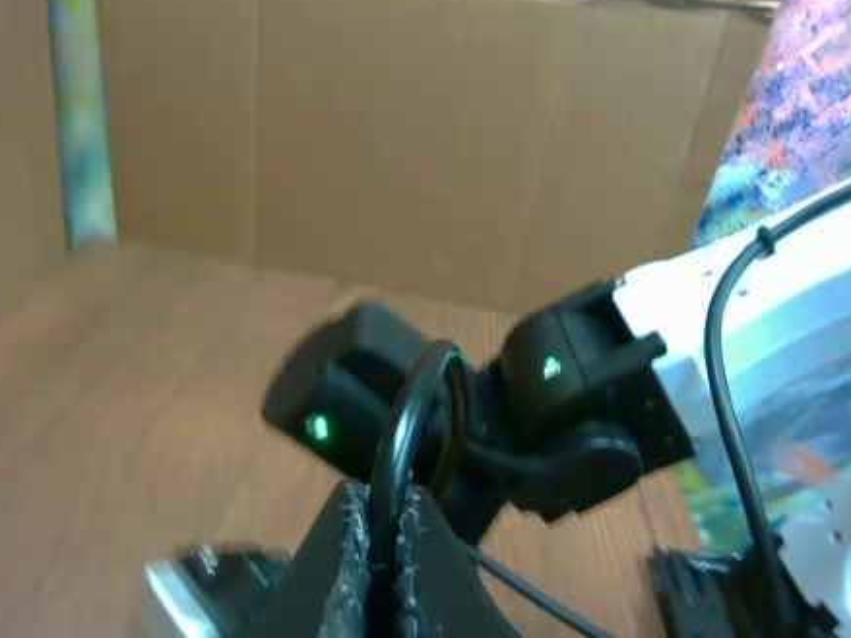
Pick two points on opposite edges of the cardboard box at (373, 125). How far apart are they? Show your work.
Physical span ≈ 80.2 cm
Edges: (109, 125), (727, 125)
Span in the image = 727 - 109 = 618 px
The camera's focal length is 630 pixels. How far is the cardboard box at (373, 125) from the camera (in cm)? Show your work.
Distance from the camera = focal length × physical span / span in the image = 630 × 80.2 / 618 = 81.8 cm
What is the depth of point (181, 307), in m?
0.813
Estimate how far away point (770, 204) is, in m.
0.801
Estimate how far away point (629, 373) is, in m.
0.242
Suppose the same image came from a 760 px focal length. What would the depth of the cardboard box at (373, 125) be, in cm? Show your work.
Distance from the camera = focal length × physical span / span in the image = 760 × 80.2 / 618 = 98.6 cm
